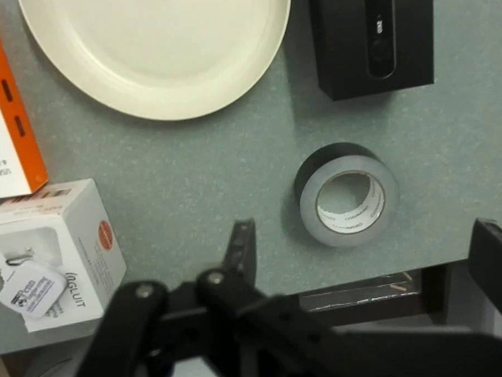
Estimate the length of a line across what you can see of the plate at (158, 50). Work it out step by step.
Actual size: about 22.8 cm
Opposite edges: (43, 52), (277, 52)
Size in the image = 277 - 43 = 234 px
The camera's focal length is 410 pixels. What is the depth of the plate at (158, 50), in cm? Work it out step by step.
Distance from the camera = focal length * actual size / size in the image = 410 * 22.8 / 234 = 39.9 cm
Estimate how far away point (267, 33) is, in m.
0.421
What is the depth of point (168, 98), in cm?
43.6
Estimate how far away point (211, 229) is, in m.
0.518
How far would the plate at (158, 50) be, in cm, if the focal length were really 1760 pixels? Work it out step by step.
Distance from the camera = focal length * actual size / size in the image = 1760 * 22.8 / 234 = 171.5 cm
